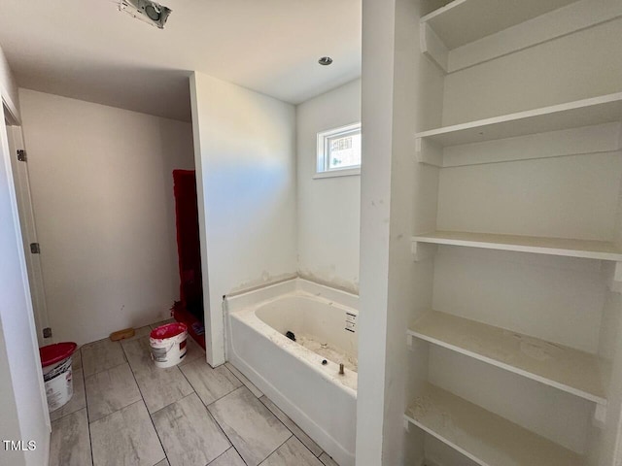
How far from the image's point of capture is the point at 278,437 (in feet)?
4.94

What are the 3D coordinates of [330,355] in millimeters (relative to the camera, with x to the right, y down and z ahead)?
(175, 1081, 2166)

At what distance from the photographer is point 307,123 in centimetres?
245

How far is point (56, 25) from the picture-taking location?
4.26ft

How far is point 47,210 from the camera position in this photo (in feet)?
7.35

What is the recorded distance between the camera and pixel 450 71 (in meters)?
1.10

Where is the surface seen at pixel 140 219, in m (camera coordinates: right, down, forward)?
(-1.92, -0.15, 2.77)

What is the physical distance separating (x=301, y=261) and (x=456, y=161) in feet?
6.09

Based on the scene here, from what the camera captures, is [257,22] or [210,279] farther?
[210,279]

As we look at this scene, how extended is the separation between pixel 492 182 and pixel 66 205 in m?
3.34

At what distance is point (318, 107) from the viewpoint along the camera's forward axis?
233 centimetres

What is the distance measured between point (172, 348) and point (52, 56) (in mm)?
2256

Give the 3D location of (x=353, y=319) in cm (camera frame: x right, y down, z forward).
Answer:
(37, 76, 215)

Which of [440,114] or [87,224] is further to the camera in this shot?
[87,224]

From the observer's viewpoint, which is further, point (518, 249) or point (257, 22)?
point (257, 22)

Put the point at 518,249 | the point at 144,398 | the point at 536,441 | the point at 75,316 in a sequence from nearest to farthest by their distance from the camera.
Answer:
the point at 518,249, the point at 536,441, the point at 144,398, the point at 75,316

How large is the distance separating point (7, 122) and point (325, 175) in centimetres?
248

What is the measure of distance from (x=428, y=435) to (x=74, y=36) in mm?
2895

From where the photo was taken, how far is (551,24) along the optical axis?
849 mm

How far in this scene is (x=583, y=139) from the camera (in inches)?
32.5

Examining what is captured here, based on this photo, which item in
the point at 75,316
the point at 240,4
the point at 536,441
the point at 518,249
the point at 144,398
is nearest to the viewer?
the point at 518,249

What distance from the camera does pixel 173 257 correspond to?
3.03 meters

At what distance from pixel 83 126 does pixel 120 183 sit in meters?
0.57
